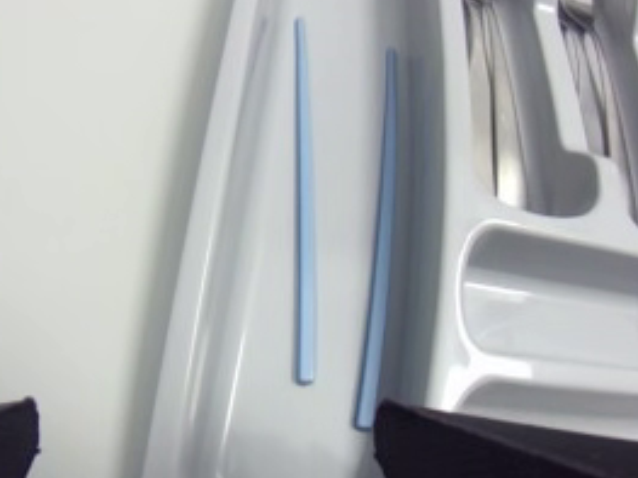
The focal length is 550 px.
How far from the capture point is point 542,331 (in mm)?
203

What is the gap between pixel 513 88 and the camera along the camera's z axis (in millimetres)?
258

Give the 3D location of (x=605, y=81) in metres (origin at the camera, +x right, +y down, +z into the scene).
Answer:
(0.162, -0.087, 0.269)

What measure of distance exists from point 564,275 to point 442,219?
0.063m

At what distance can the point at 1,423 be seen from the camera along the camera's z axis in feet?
0.251

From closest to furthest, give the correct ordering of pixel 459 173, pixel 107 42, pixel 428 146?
pixel 459 173 < pixel 428 146 < pixel 107 42

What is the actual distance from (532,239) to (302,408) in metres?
0.102

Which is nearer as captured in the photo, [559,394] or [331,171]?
[559,394]

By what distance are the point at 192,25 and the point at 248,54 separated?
0.088m

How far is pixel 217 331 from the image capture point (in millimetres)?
186

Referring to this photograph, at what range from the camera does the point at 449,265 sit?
0.176 m

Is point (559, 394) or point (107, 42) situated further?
point (107, 42)

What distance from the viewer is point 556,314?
206 millimetres

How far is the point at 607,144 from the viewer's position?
254mm

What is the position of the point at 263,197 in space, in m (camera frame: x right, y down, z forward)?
(-0.023, -0.017, 0.225)

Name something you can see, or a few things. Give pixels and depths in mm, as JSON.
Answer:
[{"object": "drawer organizer", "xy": [595, 314], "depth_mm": 209}]

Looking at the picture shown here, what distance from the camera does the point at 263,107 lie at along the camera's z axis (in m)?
0.237

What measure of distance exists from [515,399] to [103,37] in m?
0.253
